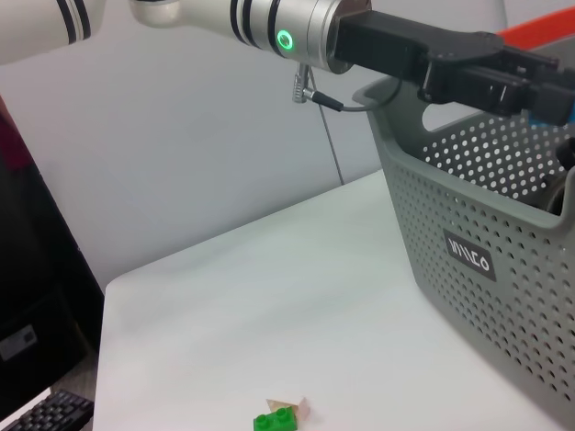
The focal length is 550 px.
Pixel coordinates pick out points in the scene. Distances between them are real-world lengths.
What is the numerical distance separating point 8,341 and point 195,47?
1.563 feet

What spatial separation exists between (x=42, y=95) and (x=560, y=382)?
0.688m

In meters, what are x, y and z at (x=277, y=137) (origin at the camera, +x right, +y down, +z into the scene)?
(-0.014, -0.117, 0.831)

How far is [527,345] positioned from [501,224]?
8.4 centimetres

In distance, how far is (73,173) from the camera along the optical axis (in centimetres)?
78.2

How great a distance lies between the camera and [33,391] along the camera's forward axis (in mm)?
817

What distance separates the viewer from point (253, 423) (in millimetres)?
443

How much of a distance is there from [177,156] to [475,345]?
0.520 m

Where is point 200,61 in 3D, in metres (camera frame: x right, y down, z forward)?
(-0.120, -0.213, 0.774)

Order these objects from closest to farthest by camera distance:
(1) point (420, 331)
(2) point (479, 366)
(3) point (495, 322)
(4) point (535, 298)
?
(4) point (535, 298)
(3) point (495, 322)
(2) point (479, 366)
(1) point (420, 331)

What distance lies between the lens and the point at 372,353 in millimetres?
477

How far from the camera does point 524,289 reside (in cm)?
32.0

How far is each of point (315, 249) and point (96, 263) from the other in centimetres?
34.5

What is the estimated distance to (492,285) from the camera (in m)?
0.354

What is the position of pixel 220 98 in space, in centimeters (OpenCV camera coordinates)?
(-9.5, -16.6, 79.6)

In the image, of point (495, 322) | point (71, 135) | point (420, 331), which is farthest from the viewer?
point (71, 135)

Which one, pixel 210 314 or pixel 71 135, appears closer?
pixel 210 314

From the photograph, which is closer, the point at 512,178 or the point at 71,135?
the point at 512,178

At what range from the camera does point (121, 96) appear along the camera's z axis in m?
0.765

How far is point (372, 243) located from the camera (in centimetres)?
65.9

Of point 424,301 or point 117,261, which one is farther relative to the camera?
point 117,261

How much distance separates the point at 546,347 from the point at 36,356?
28.14 inches

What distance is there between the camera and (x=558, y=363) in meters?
0.316
